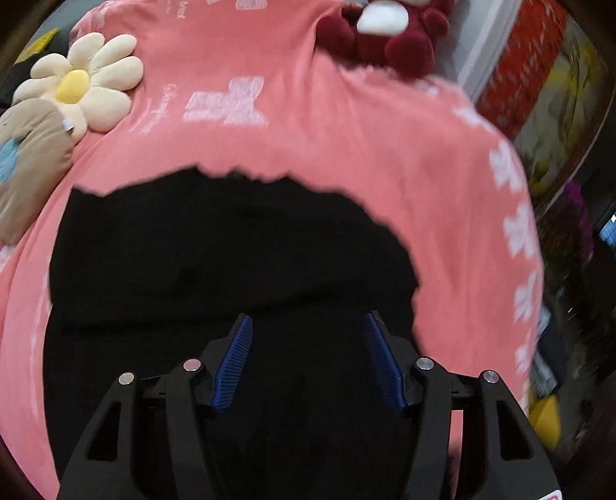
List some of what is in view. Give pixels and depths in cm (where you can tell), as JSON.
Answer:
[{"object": "shirt", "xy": [231, 261], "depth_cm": 21.8}, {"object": "flower cushion", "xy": [81, 80]}]

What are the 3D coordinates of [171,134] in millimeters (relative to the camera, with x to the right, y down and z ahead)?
(-284, -256, 380)

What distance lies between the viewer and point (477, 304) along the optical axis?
0.343 meters

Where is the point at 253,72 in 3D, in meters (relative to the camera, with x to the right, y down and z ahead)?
(-0.166, -0.554, 0.535)

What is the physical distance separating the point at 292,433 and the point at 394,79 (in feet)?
2.497

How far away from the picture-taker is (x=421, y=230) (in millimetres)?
374

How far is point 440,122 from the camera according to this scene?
0.385 metres

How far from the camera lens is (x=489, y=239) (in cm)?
35.8

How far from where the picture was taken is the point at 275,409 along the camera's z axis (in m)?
0.154

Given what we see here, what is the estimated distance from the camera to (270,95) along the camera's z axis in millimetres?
539

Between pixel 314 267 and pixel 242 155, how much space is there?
247 mm

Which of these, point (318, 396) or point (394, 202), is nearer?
point (318, 396)

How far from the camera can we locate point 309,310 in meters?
0.212

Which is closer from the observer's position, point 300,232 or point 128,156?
point 300,232

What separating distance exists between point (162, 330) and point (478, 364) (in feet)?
1.369

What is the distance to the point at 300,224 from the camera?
0.269 meters

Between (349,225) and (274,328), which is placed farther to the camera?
(349,225)

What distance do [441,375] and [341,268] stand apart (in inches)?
7.32
